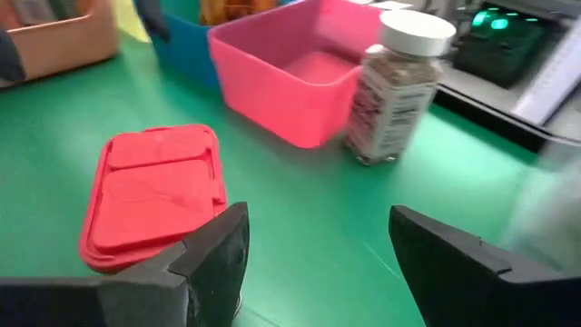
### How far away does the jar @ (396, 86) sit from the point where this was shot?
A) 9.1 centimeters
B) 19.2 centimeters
B

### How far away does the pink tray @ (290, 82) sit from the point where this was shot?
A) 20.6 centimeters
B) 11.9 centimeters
A

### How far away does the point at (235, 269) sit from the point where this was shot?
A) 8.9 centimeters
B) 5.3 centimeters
A

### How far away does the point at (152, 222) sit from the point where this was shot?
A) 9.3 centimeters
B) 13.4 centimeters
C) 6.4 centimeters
A

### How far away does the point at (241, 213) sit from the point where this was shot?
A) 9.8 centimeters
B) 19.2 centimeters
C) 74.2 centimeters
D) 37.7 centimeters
A

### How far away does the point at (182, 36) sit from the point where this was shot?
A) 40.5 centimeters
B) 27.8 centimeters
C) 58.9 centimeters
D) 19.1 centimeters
B

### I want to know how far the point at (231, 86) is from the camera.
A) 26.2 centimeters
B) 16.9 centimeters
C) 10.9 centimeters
A

